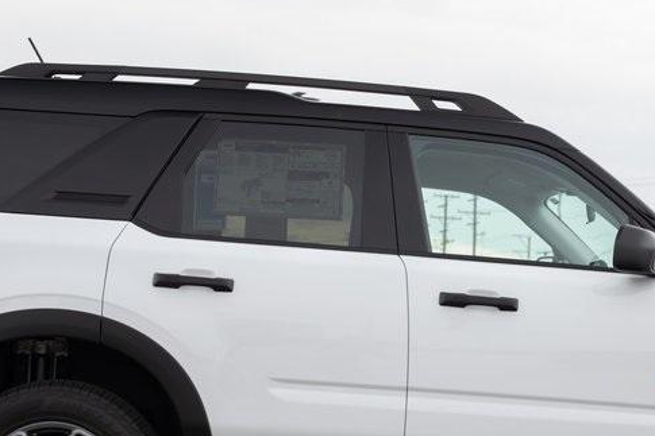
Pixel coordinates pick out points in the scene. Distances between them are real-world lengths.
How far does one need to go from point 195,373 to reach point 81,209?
81 centimetres

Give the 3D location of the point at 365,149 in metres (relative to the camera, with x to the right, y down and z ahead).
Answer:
(0.15, -0.28, 5.68)

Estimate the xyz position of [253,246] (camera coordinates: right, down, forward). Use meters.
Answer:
(-0.29, 0.11, 5.51)

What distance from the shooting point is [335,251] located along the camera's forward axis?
5.50 m

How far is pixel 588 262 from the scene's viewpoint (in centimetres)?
549

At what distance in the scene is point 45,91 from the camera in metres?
5.81

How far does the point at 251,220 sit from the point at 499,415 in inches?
48.8

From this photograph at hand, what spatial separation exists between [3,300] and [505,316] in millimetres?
1959

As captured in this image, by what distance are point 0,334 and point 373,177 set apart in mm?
1585

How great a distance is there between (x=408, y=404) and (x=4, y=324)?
1.60 meters

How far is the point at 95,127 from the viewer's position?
18.9 feet

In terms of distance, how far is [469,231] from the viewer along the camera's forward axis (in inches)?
220

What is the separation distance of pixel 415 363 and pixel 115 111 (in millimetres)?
1599

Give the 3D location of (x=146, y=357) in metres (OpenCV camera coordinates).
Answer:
(-0.70, 0.54, 5.45)

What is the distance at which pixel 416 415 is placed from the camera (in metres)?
5.35

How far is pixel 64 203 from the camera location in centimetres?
567

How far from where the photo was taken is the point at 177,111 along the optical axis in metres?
5.75

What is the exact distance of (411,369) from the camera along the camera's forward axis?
17.6 ft
